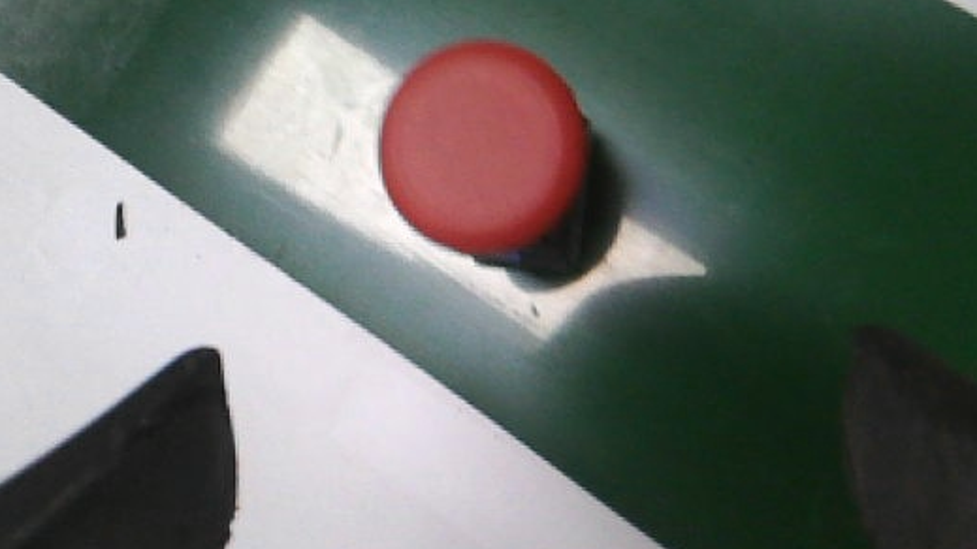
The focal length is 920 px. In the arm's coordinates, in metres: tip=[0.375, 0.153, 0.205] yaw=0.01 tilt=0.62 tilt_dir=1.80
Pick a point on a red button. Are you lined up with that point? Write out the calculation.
Red button: at (484, 130)
Where the gripper would land if lowered straight down: (615, 396)
Error right in the image ~ -0.015 m
Error up in the image ~ 0.046 m
Image right, in the arm's axes = (cos(yaw), sin(yaw)) = (cos(0.01), sin(0.01)) = (1.000, 0.010)
Image up, in the arm's axes = (-sin(yaw), cos(yaw)) = (-0.010, 1.000)
Move = error right * image right + error up * image up = -0.015 * (1.000, 0.010) + 0.046 * (-0.010, 1.000) = (-0.015, 0.046) m
New position = tip + move = (0.375, 0.153) + (-0.015, 0.046) = (0.360, 0.199) m
Distance to move = sqrt((-0.015)**2 + 0.046**2) = 0.048 m
Lined up (within 0.02 m)? 0.048 >= 0.02, so no
